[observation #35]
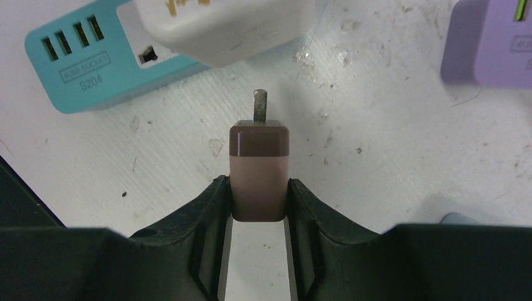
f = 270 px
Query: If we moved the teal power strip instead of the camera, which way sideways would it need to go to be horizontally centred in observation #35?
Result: Right.
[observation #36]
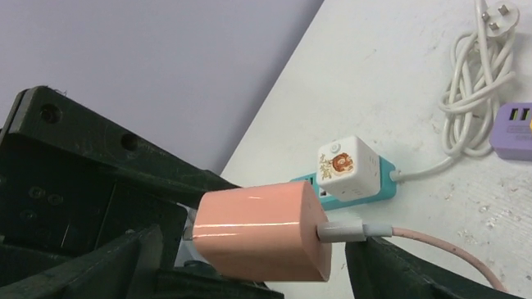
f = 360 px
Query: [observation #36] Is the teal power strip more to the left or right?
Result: Right.
